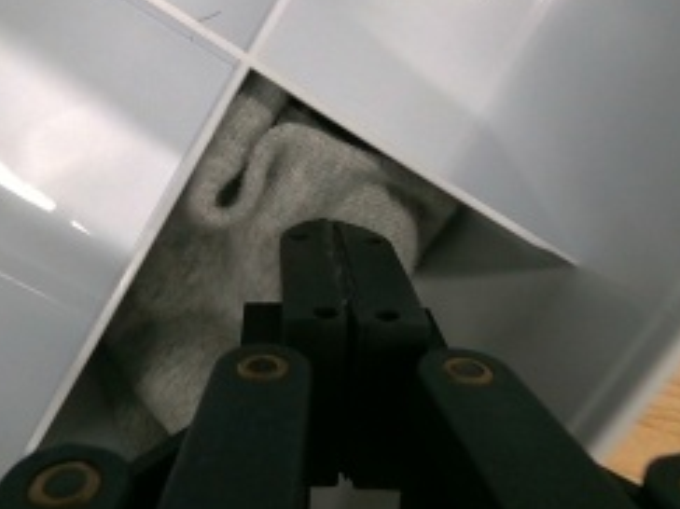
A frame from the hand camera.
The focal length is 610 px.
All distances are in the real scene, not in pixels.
What's the straight distance from the spot at pixel (625, 247) over to the spot at pixel (395, 213)? About 0.042m.
Find the depth of the spot at pixel (625, 247). It's roughly 0.094m from the lens.
the depth at the spot at pixel (132, 127)? 0.133m or so.
The spot at pixel (577, 158) from the spot at pixel (619, 339), distance? About 0.040m.
Depth-wise, how much farther is the spot at pixel (577, 158) than the spot at pixel (619, 339)? Looks like 0.027m.
Say the depth of the spot at pixel (79, 110). The depth is 0.130m.
So is the spot at pixel (395, 213) further from the camera than 0.26m, would you say? (yes/no) No
